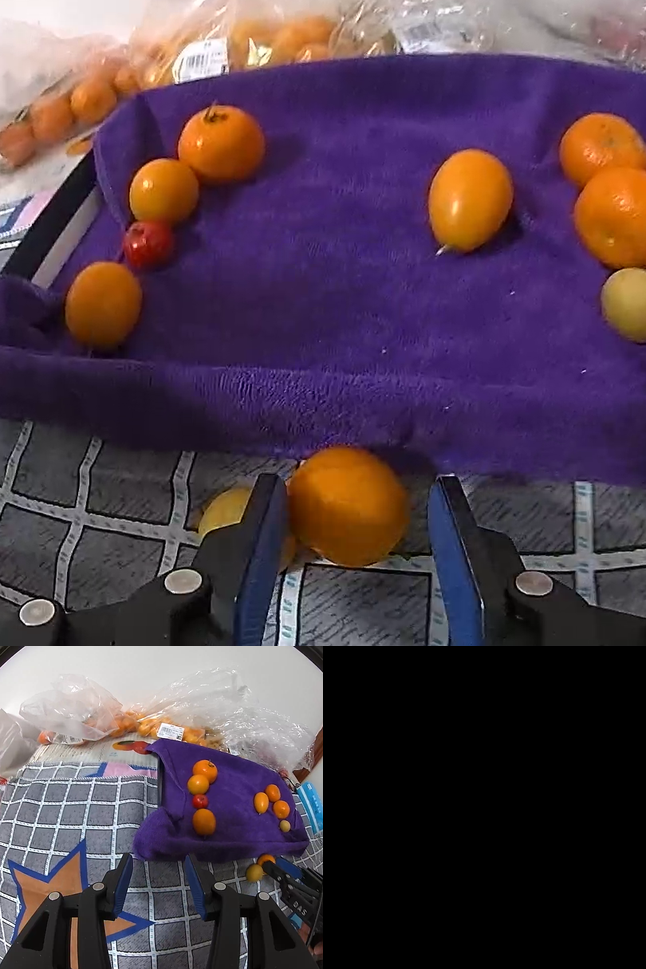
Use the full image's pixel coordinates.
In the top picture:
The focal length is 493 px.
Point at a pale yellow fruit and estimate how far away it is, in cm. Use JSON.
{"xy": [636, 303], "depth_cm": 13.7}
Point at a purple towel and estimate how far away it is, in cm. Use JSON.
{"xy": [346, 339], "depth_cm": 17.0}
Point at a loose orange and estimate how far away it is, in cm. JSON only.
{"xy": [346, 504], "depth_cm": 11.7}
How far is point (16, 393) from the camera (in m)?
0.160
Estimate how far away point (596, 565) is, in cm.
12.0
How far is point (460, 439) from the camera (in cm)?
12.6
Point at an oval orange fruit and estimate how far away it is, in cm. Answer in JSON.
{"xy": [471, 199], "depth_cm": 16.7}
